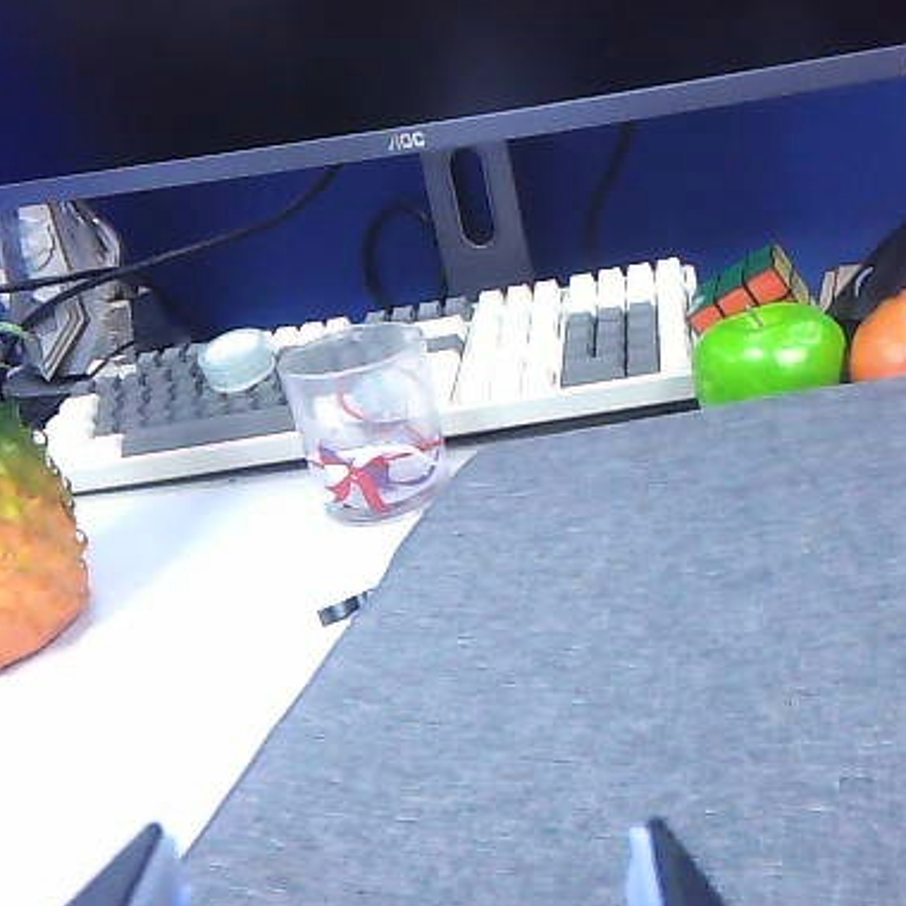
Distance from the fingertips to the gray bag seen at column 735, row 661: 29.3 centimetres.
